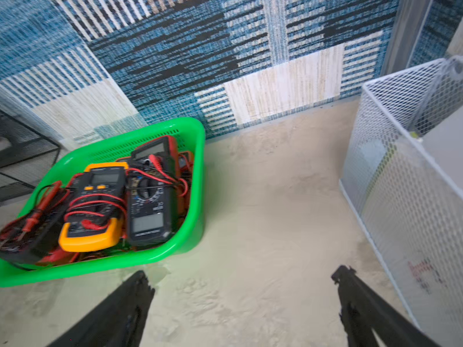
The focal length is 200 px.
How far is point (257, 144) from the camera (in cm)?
44.4
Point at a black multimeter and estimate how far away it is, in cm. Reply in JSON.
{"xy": [152, 224], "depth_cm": 26.3}
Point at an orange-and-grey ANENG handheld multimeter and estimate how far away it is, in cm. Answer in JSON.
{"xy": [96, 212], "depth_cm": 28.2}
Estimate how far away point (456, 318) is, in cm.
15.5
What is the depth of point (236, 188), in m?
0.395
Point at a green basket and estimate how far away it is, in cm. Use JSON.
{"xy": [105, 151], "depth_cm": 44.6}
